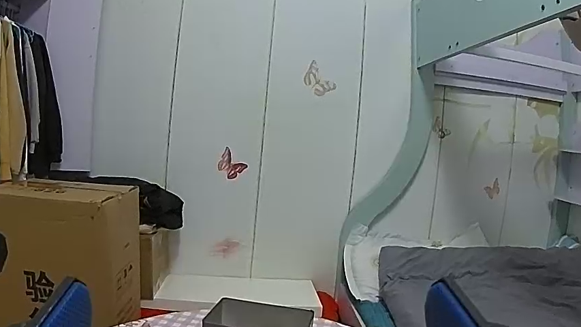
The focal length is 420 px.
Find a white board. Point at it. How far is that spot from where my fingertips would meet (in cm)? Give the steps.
Where the fingertips would meet: at (259, 277), depth ≈ 12.9 cm
White board: at (218, 108), depth ≈ 175.7 cm
Forward = object depth − fingertip depth = 175.7 − 12.9 = 162.8 cm
Right of the fingertips ≈ -16.1 cm
Down from the fingertips ≈ -25.5 cm
Total distance = √(forward² + right² + down²) = √(162.8² + (-16.1)² + (-25.5)²) = 165.6 cm
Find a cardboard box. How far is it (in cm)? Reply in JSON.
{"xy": [154, 244], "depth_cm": 150.3}
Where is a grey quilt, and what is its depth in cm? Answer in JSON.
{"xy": [562, 299], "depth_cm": 111.7}
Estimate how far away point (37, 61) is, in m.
1.482
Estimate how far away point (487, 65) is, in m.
1.691
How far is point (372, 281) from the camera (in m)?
1.522
